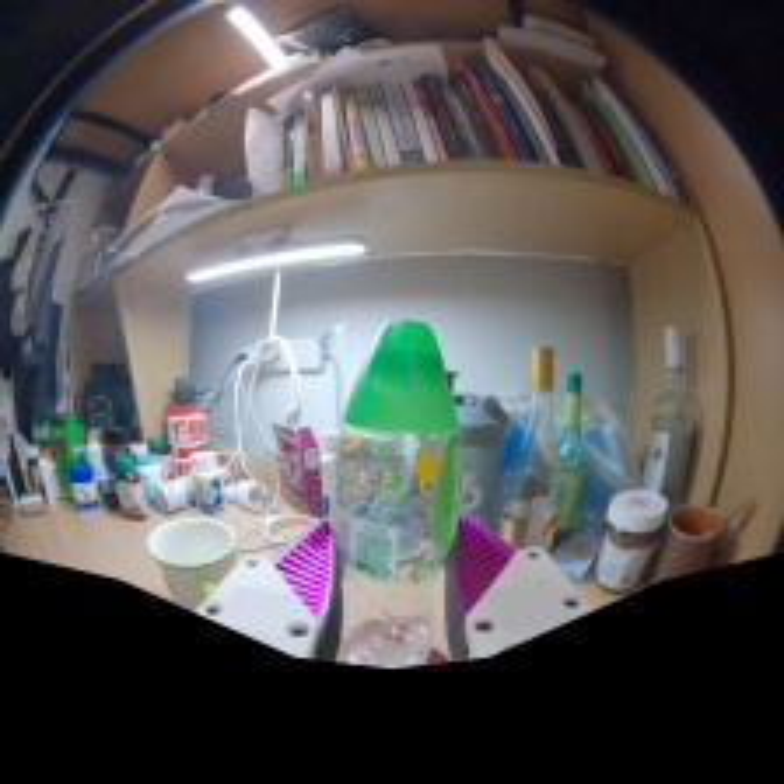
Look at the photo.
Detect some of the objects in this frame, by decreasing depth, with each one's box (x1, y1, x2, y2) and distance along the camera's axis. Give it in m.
1. magenta box: [273, 424, 322, 518]; 0.456 m
2. gray container: [455, 392, 508, 528]; 0.322 m
3. white and green mug: [147, 518, 238, 609]; 0.238 m

